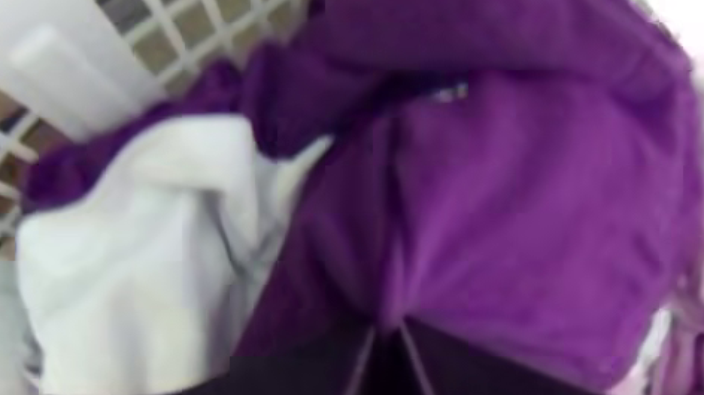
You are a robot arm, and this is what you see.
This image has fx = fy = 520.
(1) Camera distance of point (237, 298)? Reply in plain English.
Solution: The depth is 21 centimeters.
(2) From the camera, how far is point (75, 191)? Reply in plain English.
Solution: It's roughly 20 centimeters from the lens.
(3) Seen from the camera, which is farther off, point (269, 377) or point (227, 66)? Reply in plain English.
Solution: Point (227, 66) is deeper.
